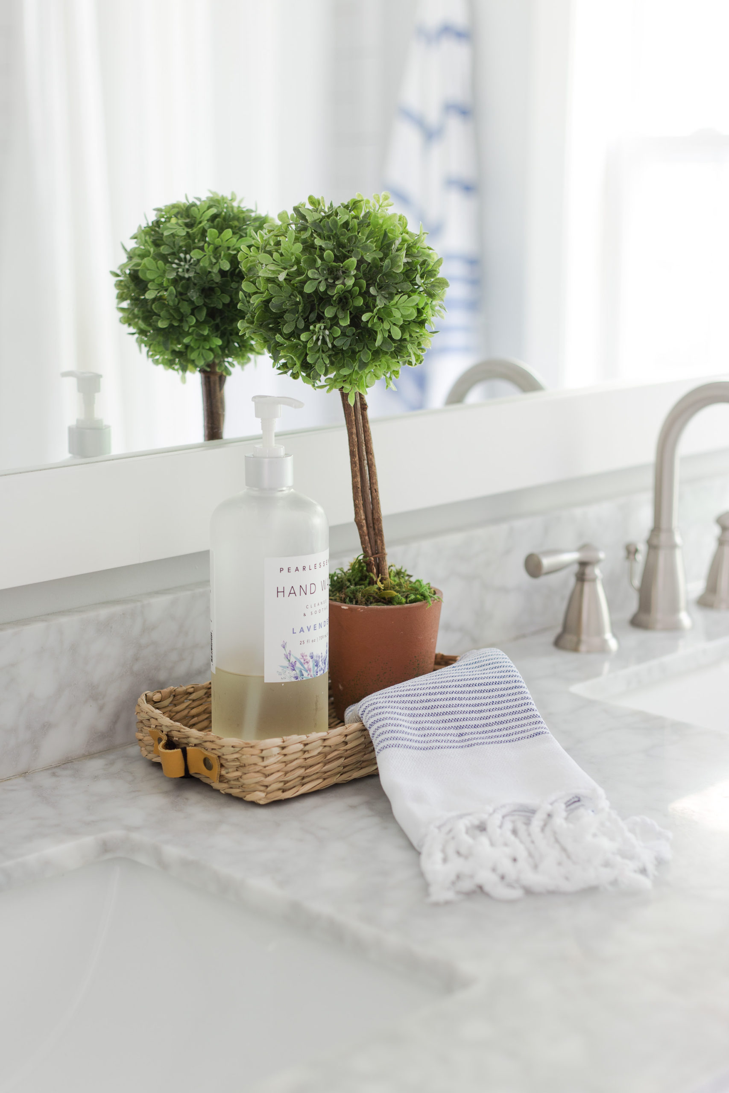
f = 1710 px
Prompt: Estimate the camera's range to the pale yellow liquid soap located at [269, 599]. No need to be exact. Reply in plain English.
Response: The camera depth at the pale yellow liquid soap located at [269, 599] is 1079 millimeters.

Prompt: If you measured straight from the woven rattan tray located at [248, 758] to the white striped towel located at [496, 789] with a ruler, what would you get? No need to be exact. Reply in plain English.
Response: In the real scene, the woven rattan tray located at [248, 758] and the white striped towel located at [496, 789] are separated by 156 millimeters, point to point.

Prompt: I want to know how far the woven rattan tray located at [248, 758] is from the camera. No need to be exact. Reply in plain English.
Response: The camera is separated from the woven rattan tray located at [248, 758] by 1073 millimeters.

